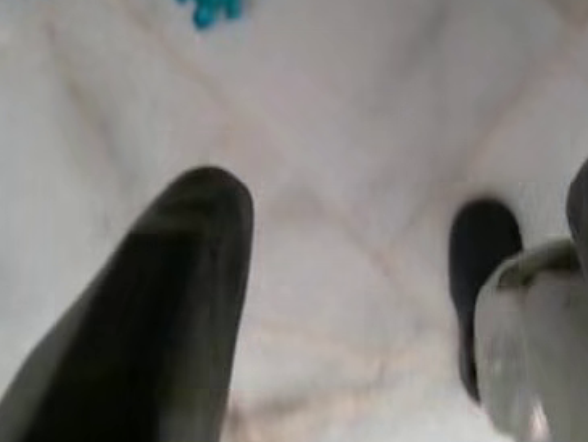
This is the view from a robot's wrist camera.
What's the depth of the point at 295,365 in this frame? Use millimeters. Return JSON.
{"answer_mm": 671}
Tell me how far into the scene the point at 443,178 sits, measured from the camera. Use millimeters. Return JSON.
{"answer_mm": 626}
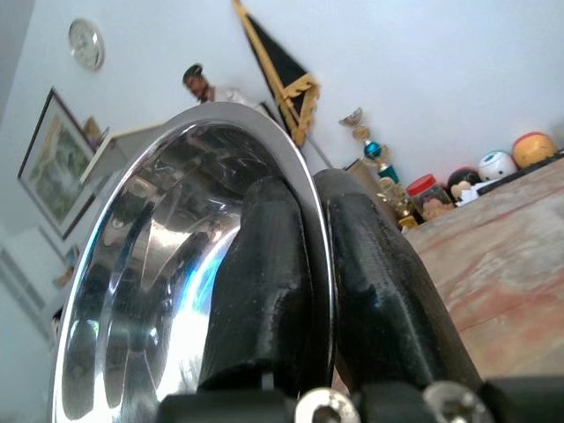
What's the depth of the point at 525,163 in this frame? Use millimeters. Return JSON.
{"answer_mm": 1079}
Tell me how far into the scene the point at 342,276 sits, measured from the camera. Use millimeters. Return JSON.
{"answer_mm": 62}
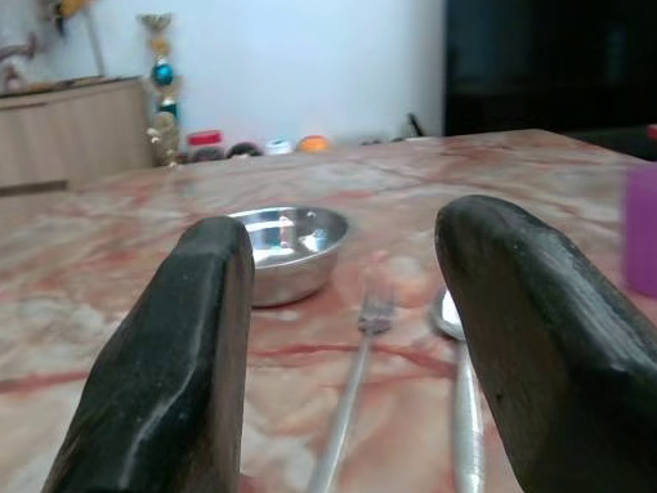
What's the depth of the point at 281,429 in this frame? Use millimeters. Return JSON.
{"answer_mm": 278}
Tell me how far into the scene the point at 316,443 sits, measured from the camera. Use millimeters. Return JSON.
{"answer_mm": 267}
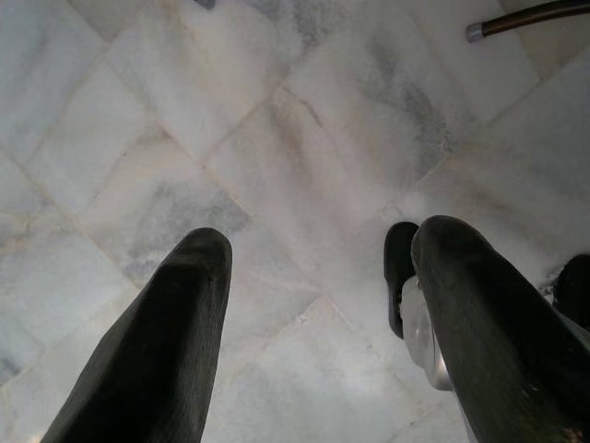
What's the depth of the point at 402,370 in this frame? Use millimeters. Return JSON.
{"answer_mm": 653}
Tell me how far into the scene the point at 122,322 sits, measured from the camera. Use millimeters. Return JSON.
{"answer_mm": 64}
